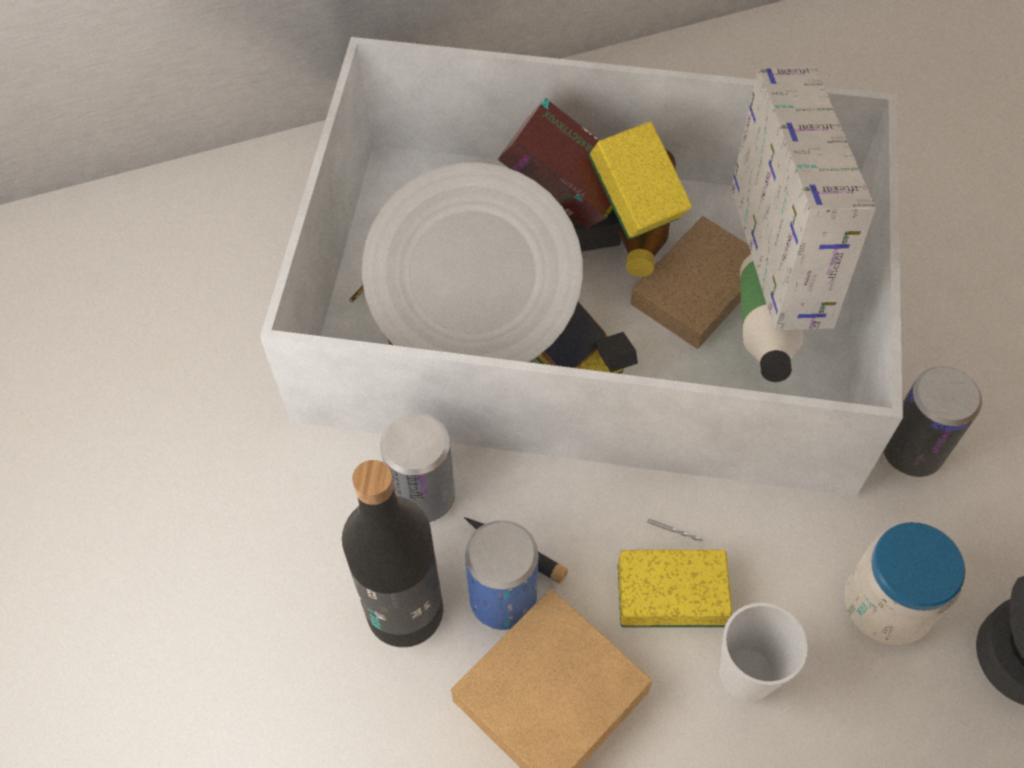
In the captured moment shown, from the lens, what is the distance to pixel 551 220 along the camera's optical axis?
4.023ft

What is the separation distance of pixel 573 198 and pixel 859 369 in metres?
0.354

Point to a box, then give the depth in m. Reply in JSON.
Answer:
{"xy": [694, 283], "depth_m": 1.309}

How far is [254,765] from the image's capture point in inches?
42.68

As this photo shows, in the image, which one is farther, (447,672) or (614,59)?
(614,59)

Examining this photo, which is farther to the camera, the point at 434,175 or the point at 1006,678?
the point at 434,175

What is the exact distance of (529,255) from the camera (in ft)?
4.040

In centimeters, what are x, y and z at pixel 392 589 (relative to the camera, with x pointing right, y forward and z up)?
(-10.1, 100.1, -17.5)

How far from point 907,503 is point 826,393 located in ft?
0.476

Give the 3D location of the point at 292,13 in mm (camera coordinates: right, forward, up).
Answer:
(-247, 1324, 416)

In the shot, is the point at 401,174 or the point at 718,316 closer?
the point at 718,316

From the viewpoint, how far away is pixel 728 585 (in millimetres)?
1132

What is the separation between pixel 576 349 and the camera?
1245mm

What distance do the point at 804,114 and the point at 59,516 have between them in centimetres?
84.8

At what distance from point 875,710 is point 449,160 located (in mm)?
789

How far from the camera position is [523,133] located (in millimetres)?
1251

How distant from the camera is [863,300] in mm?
1261

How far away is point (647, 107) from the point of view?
4.358 ft
